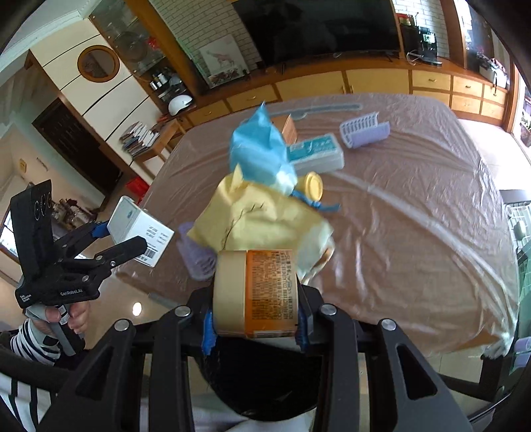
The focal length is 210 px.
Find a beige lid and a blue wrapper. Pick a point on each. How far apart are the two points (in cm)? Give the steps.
Beige lid: pixel (230, 293), depth ≈ 8.5 cm
Blue wrapper: pixel (259, 153), depth ≈ 23.0 cm
Difference in the image plane ≈ 11.4 cm
Depth difference = 23.0 - 8.5 = 14.5 cm
Distance = √(difference in the image plane² + depth difference²) = √(11.4² + 14.5²) = 18.4 cm
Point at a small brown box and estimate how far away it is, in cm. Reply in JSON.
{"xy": [289, 128], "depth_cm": 29.1}
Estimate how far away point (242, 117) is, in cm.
44.8
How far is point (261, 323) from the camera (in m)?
0.080
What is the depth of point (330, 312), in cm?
7.3
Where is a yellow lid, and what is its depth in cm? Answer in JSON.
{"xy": [314, 186], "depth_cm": 22.7}
